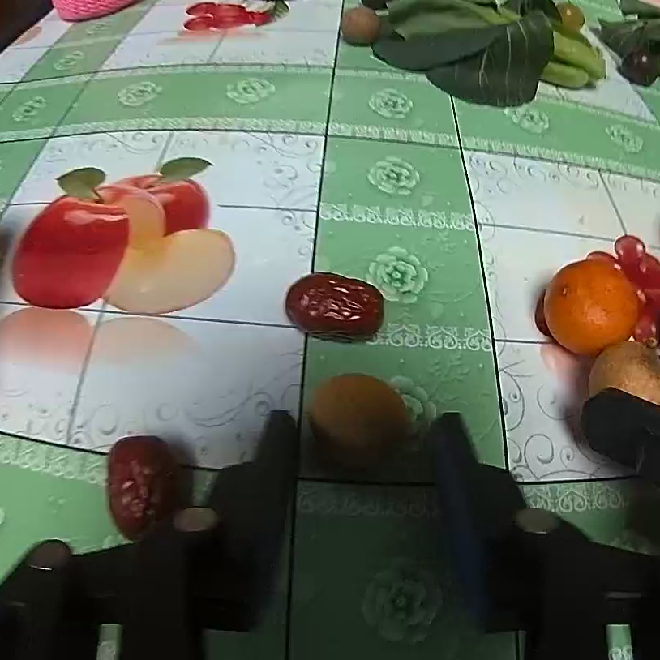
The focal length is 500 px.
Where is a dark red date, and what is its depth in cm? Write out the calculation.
Location: (325, 304)
Edges: (285, 299), (383, 311)
Size in pixels = sqrt((383 - 285)^2 + (311 - 299)^2) = 99 px
Physical size: about 2.8 cm
Distance = focal length * physical size / size in pixels = 500 * 2.8 / 99 = 14.1 cm
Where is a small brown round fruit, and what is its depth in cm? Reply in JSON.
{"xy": [632, 366], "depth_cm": 12.4}
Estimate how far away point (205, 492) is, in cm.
12.1
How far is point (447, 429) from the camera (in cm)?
11.3
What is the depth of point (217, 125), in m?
0.204
